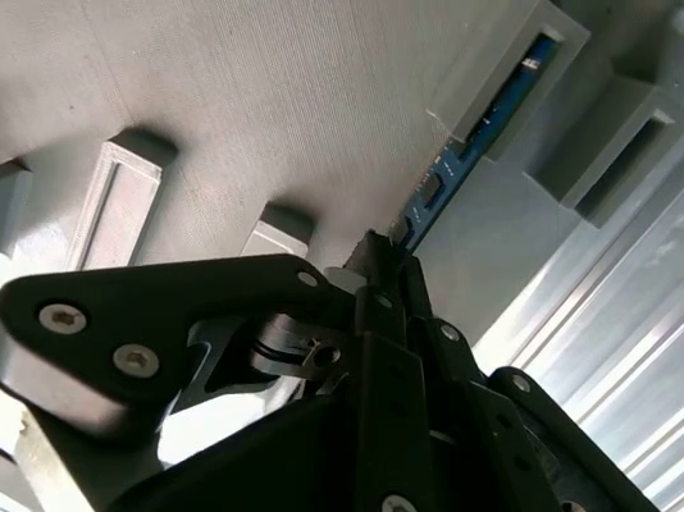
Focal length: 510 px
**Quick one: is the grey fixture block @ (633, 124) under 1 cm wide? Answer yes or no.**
no

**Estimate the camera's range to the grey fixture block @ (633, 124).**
12.6 cm

